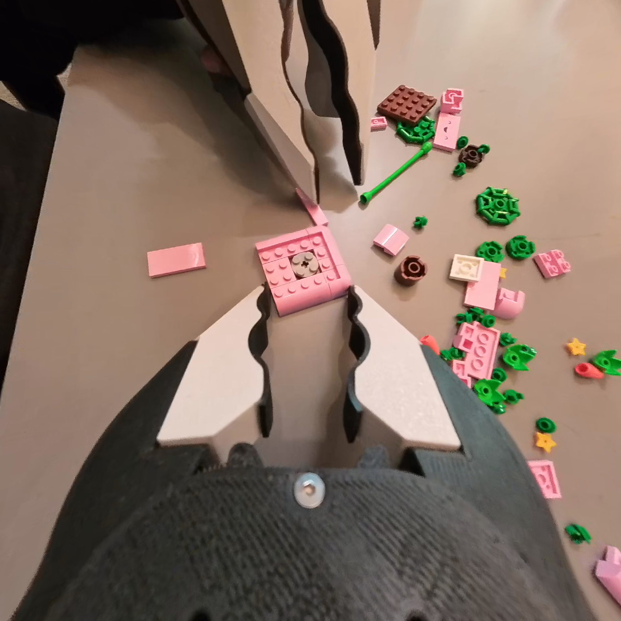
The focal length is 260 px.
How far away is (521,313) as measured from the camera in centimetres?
16.1

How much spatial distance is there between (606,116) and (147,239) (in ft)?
1.180

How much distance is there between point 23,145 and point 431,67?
305mm

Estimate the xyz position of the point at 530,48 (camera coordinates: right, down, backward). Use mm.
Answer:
(192, -229, -227)

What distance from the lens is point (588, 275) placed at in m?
0.170

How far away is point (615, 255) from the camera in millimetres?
175

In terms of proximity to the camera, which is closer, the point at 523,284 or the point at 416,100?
the point at 523,284

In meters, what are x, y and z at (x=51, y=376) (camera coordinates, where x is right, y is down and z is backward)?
(-0.136, 0.035, -0.137)

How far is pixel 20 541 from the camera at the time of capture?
0.118m

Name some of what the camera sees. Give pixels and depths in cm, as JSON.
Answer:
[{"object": "grey desk", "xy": [134, 201], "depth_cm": 16.8}, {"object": "square pink studded brick assembly", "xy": [302, 272], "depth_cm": 15.3}]

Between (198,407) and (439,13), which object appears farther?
(439,13)

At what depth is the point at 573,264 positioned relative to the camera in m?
0.171

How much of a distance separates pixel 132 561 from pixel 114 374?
0.124 metres

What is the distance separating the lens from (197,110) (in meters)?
0.191

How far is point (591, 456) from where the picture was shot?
0.459ft

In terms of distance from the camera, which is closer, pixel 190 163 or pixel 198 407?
pixel 198 407

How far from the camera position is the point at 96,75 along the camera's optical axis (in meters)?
0.194

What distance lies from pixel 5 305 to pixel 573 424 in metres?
0.320
